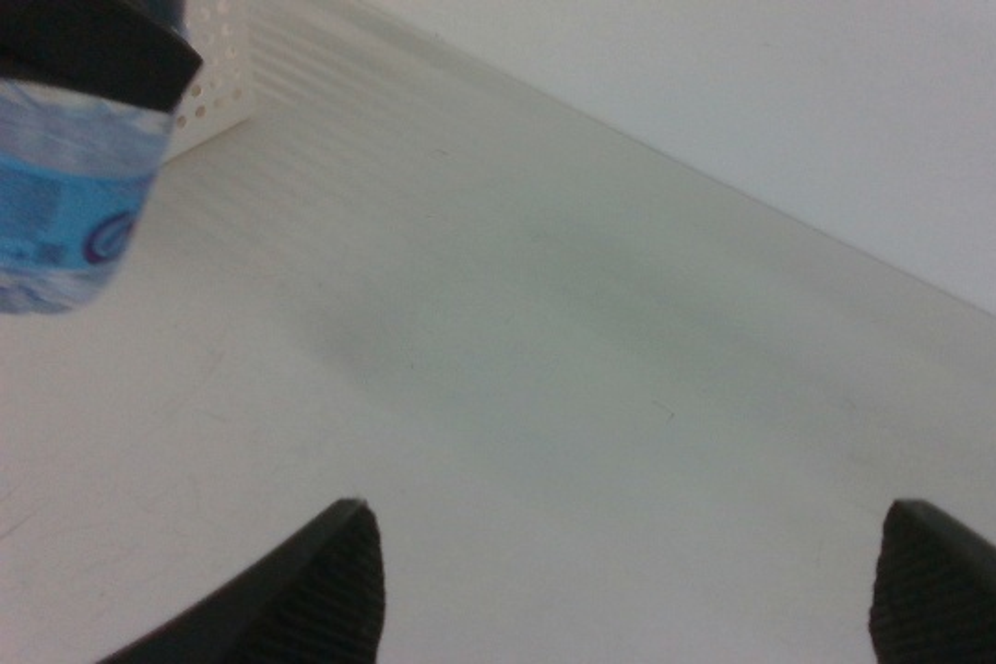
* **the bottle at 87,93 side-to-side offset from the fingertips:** 146 mm left.
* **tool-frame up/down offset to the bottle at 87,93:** 52 mm up.
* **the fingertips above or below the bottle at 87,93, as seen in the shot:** Below.
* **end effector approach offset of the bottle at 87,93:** 139 mm.
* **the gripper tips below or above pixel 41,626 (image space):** Above.
